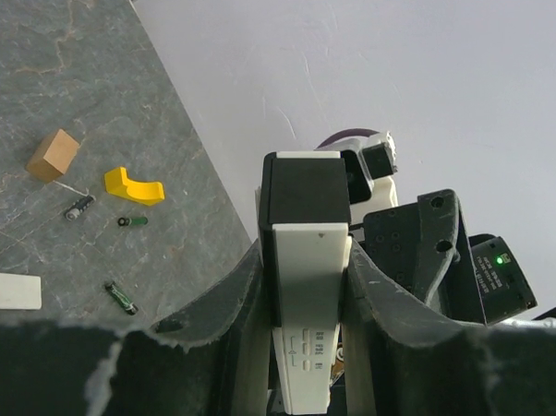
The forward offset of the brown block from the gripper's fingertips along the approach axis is 18.3 cm.
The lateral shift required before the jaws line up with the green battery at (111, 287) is 20.6 cm left.
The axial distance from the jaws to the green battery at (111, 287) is 11.0 cm.
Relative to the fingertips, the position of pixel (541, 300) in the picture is lower.
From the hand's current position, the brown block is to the left.
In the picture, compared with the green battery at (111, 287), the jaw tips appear higher.
